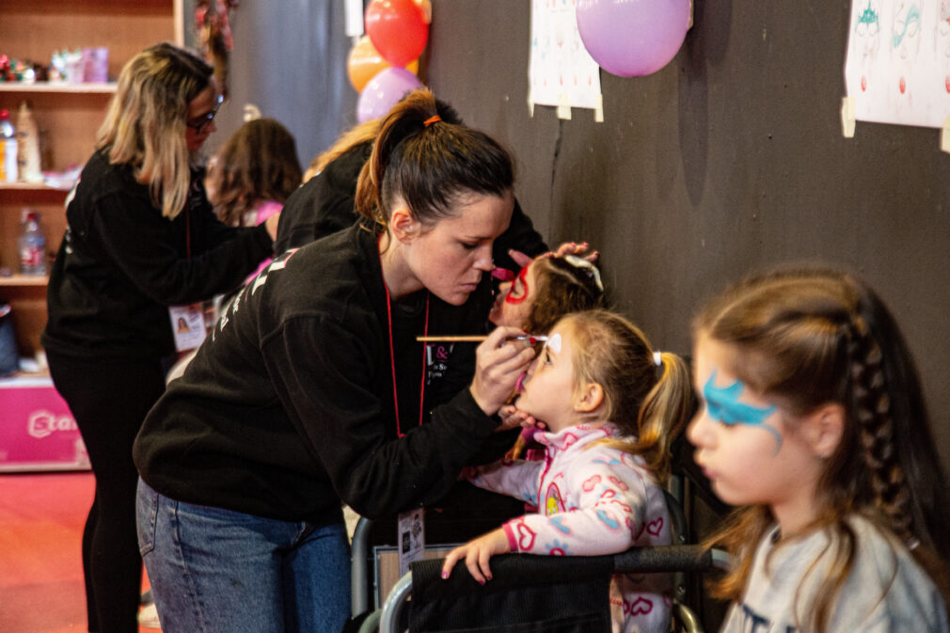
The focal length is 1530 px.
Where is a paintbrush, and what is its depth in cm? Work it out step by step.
Position in the image: (480, 339)
Endpoints: (416, 340), (546, 338)
Size in pixels = √((546 - 416)² + (340 - 338)²) = 130 px
Actual size ≈ 22.1 cm
Distance from the camera = focal length × actual size / size in pixels = 1530 × 22.1 / 130 = 260.1 cm
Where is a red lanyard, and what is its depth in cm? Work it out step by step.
Position in the image: (394, 366)
Endpoints: (385, 282), (403, 435)
Size in pixels = √((403 - 385)² + (435 - 282)²) = 154 px
Actual size ≈ 25.1 cm
Distance from the camera = focal length × actual size / size in pixels = 1530 × 25.1 / 154 = 249.4 cm
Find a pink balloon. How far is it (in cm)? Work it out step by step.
Position in the image: (385, 92)
Endpoints: (356, 115), (410, 72)
Size in pixels = √((410 - 356)² + (115 - 72)²) = 69 px
Actual size ≈ 18.3 cm
Distance from the camera = focal length × actual size / size in pixels = 1530 × 18.3 / 69 = 405.8 cm
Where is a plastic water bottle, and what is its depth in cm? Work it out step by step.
Position in the image: (32, 245)
Endpoints: (28, 209), (34, 274)
Size in pixels = √((34 - 28)² + (274 - 209)²) = 65 px
Actual size ≈ 20.1 cm
Distance from the camera = focal length × actual size / size in pixels = 1530 × 20.1 / 65 = 473.1 cm
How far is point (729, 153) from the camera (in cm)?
267.0
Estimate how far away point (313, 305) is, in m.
2.414
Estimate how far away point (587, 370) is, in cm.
263.7
